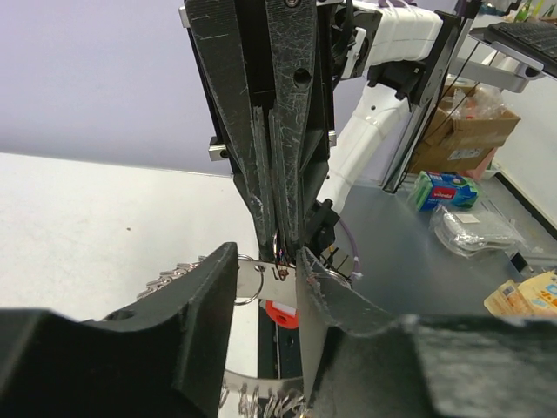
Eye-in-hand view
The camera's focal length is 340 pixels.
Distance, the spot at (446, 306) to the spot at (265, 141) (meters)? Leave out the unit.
0.57
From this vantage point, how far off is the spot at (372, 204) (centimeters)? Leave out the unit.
79
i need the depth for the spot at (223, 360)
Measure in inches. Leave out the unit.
4
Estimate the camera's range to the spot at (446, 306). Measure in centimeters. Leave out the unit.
59
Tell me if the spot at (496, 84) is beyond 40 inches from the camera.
No.
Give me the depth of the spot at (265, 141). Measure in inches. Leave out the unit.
6
